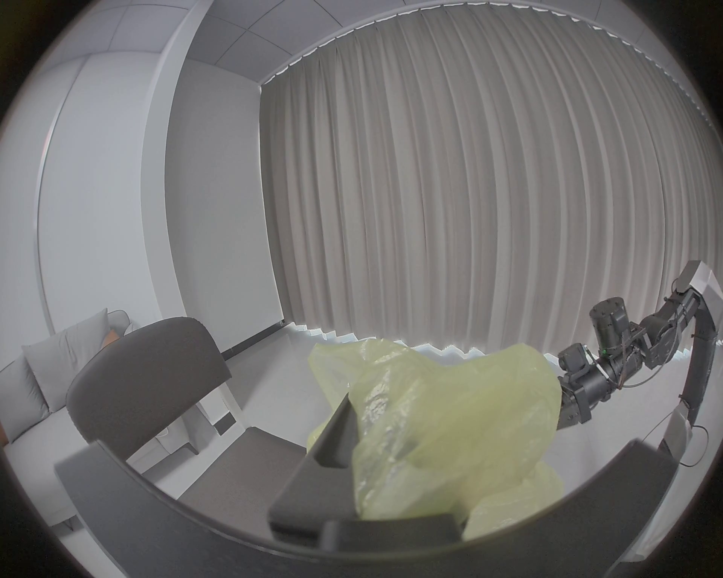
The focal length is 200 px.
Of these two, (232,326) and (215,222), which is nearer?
(215,222)

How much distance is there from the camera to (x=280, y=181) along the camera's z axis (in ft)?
5.366

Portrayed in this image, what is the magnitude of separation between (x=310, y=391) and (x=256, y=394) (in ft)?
1.258

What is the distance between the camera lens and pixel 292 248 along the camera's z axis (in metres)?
1.783

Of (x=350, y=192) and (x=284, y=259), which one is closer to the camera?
(x=350, y=192)

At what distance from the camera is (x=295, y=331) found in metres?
2.046

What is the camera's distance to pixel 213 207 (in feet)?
4.432

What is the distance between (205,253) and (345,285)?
1.222 meters

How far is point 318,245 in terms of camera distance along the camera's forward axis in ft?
5.364

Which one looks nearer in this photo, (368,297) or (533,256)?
(533,256)

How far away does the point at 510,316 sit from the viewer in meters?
1.114

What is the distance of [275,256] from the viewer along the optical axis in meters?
1.910

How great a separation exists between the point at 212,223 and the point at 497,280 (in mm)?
2197

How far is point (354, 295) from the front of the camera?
1598 millimetres

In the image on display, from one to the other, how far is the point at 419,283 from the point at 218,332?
1.703m

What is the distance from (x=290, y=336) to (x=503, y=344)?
190.3 cm

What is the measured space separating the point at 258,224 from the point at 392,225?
4.413 ft

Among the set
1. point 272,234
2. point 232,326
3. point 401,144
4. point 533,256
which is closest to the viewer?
point 533,256

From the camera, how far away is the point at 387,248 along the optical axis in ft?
4.555

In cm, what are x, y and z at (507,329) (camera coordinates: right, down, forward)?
(101.1, 27.4, 114.0)

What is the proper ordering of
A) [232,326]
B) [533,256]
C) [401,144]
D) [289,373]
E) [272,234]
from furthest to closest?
[272,234]
[232,326]
[289,373]
[401,144]
[533,256]

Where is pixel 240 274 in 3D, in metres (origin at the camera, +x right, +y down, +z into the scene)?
(-1.117, -0.142, 1.632)

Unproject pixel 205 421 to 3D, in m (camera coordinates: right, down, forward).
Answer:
(-0.951, 0.805, 0.840)
